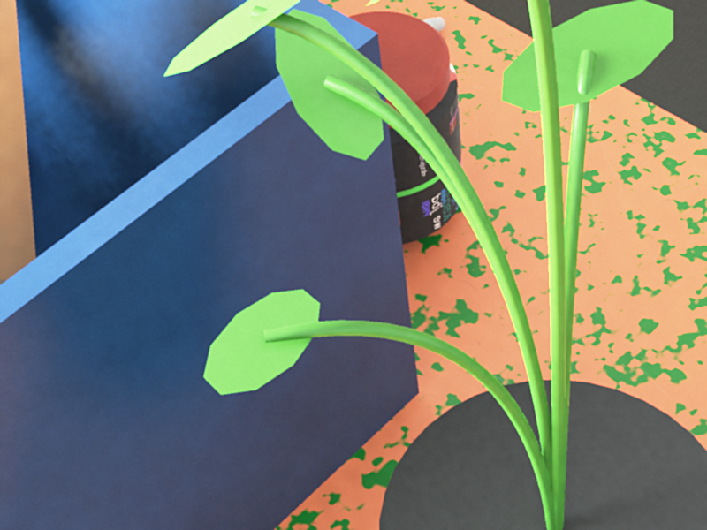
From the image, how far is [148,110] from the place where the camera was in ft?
2.04

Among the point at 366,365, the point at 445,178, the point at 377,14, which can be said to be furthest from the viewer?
the point at 377,14

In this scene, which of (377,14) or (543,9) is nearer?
(543,9)

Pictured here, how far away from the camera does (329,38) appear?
0.32m

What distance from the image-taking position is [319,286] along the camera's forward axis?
516 millimetres

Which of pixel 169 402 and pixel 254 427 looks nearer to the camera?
pixel 169 402

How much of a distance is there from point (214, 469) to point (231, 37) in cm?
24.9

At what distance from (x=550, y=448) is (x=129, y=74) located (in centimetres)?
29.3

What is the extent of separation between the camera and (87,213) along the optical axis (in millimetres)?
722

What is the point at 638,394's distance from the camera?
616mm

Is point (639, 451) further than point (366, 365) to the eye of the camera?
No

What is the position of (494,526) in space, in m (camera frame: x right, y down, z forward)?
(0.048, 0.090, 0.458)

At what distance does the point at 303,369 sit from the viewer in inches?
21.21

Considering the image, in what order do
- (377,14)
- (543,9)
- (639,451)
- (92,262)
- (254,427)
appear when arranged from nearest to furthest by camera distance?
(543,9), (92,262), (639,451), (254,427), (377,14)

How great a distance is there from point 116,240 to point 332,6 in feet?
1.42

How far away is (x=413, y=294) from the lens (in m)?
0.67

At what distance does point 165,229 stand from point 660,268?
1.033ft

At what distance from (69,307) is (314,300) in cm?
9.5

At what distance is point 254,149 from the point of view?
44.3 centimetres

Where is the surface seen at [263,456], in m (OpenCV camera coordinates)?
(-0.037, 0.079, 0.550)

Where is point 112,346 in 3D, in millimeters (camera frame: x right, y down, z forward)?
(-79, 27, 440)

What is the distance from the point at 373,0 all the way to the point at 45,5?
42.7cm

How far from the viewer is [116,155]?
0.69 meters
